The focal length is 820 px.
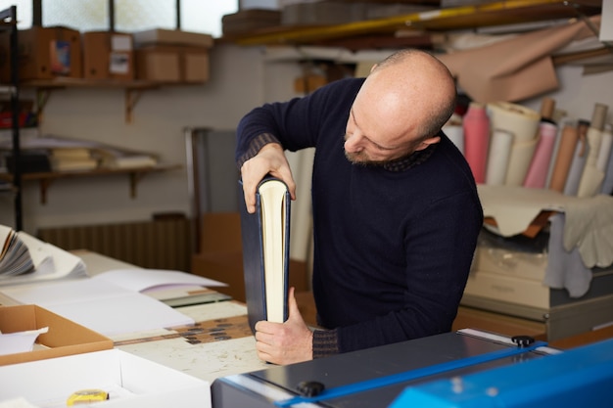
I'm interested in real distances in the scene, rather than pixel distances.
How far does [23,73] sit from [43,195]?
0.82 meters

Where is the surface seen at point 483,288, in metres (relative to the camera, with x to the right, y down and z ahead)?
(0.75, 0.36, 3.46)

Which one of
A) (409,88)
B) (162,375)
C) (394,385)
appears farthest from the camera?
(409,88)

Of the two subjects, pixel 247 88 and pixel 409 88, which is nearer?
pixel 409 88

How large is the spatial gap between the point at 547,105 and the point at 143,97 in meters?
2.82

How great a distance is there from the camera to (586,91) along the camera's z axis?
172 inches

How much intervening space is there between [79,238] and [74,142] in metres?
0.67

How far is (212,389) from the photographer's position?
4.26 ft

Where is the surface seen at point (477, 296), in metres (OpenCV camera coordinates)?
(0.73, 0.39, 3.49)

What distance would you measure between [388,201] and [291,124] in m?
0.44

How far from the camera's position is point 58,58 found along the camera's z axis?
16.1 ft

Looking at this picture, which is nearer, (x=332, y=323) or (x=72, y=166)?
(x=332, y=323)

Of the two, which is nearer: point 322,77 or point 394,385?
point 394,385

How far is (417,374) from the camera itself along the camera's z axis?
124 cm

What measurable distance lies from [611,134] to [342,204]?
7.25 feet

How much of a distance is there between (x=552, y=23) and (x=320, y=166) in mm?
2759

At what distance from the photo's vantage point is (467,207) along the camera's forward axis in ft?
5.95

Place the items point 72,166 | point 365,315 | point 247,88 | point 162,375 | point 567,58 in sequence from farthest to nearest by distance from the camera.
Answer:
1. point 247,88
2. point 72,166
3. point 567,58
4. point 365,315
5. point 162,375

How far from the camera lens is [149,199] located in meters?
5.84

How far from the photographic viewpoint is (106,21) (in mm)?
5613

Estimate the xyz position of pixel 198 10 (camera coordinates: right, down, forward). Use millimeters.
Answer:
(-799, -1432, 6066)

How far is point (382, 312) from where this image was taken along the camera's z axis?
2049 millimetres

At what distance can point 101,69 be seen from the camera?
5.10m
